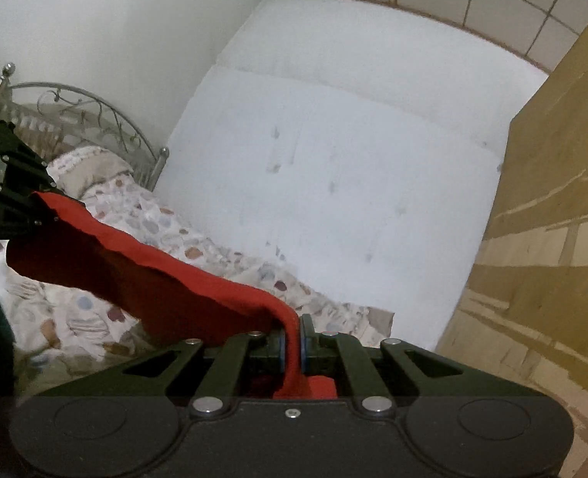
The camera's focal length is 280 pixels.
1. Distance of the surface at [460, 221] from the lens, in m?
Roughly 1.528 m.
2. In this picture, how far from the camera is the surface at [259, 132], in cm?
Roughly 190.7 cm.
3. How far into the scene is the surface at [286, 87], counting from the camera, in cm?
Roughly 189.4 cm.
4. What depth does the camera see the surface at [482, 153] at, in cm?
Roughly 151.4 cm.
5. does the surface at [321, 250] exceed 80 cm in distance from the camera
Yes.
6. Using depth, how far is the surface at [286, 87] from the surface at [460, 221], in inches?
Roughly 58.8 in.
